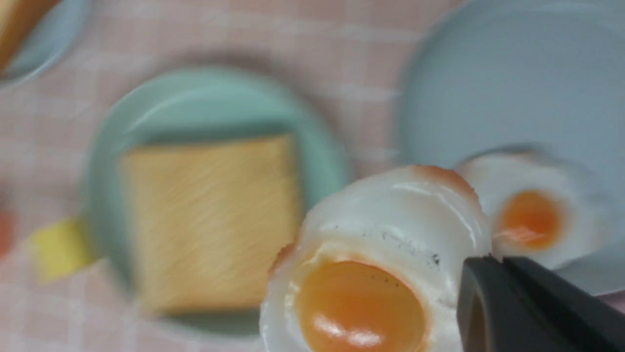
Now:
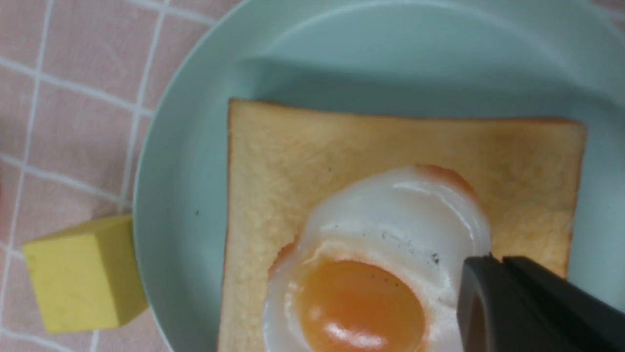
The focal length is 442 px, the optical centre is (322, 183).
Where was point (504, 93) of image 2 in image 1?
[270, 124]
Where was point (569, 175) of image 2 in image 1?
[292, 160]
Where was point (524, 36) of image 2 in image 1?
[271, 95]
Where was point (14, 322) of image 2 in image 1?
[26, 301]
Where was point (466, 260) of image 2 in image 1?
on the gripper
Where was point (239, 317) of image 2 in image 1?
[146, 262]
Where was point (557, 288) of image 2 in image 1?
on the gripper
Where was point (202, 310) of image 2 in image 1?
[131, 268]
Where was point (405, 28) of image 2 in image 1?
[216, 99]
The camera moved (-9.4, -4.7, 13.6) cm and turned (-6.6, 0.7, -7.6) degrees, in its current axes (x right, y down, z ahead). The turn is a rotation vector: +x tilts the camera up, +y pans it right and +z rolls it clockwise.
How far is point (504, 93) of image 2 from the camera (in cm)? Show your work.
Match in image 1: (270, 124)
Lens distortion: small
With the camera's turn undone = (270, 124) rotated by (6.6, -0.7, 7.6) degrees = (275, 64)
Disparity in x = 275 - 504 = -229 px
Pixels from centre = 275 - 322 = -47 px
Depth = (focal length * move right - pixels from centre * move ahead) / disparity = (442 * (-9.4) - (-47) * 13.6) / (-229) = (-4154.8 - (-639.2)) / (-229) = -3515.6 / (-229) = 15.4 cm
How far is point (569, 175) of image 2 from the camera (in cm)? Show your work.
Match in image 1: (292, 160)
Lens distortion: small
With the camera's turn undone = (292, 160) rotated by (6.6, -0.7, 7.6) degrees = (293, 104)
Disparity in x = 293 - 569 = -276 px
Pixels from centre = 293 - 322 = -29 px
Depth = (focal length * move right - pixels from centre * move ahead) / disparity = (442 * (-9.4) - (-29) * 13.6) / (-276) = (-4154.8 - (-394.4)) / (-276) = -3760.4 / (-276) = 13.6 cm
